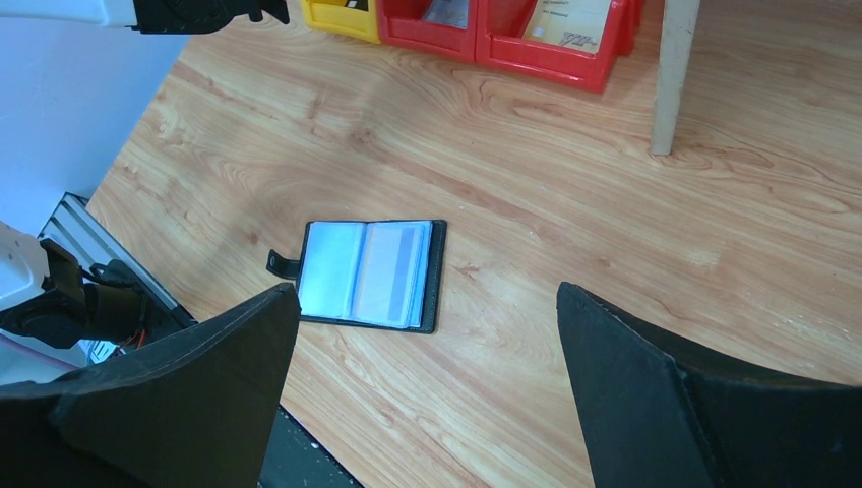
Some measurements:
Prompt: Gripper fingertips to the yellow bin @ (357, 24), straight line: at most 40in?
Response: yes

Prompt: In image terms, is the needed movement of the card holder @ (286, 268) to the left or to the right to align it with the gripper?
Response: right

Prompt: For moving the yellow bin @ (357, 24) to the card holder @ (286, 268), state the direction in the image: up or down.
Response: down

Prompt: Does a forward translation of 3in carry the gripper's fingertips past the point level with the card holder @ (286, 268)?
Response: no

